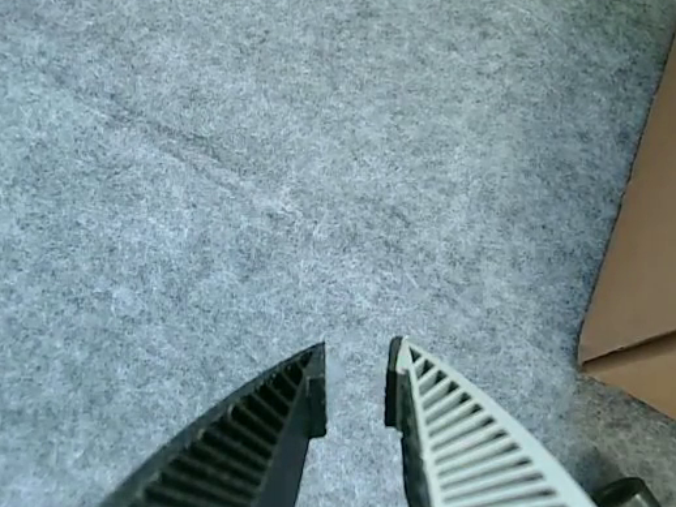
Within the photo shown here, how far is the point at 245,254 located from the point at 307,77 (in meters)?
0.069

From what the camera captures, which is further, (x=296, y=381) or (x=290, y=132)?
(x=290, y=132)

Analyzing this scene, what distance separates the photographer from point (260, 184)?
189 mm

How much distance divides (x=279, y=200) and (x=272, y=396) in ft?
0.287

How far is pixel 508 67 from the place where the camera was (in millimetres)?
222

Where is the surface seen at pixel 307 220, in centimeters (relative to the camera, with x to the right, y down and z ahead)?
(-1.0, -1.0, 18.7)

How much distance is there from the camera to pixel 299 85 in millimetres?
205

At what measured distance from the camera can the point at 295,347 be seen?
17.2cm

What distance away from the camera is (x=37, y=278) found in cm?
16.9

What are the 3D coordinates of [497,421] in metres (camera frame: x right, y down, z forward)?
(0.028, 0.029, 0.100)

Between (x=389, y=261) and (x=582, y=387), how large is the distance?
0.072 metres

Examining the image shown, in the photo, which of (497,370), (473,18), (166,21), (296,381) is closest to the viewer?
(296,381)

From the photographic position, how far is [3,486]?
149 millimetres

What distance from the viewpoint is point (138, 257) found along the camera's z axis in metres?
0.175

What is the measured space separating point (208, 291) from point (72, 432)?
0.051 meters

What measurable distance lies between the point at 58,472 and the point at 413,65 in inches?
6.72

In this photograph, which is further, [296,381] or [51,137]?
[51,137]

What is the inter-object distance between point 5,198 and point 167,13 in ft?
0.270

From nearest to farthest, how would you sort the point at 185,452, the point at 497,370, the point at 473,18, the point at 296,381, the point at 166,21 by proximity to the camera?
the point at 185,452 → the point at 296,381 → the point at 497,370 → the point at 166,21 → the point at 473,18

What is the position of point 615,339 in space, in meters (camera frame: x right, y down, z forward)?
(0.078, 0.024, 0.163)

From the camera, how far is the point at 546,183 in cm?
20.5

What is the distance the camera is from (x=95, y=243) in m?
0.175

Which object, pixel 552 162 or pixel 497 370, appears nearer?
pixel 497 370
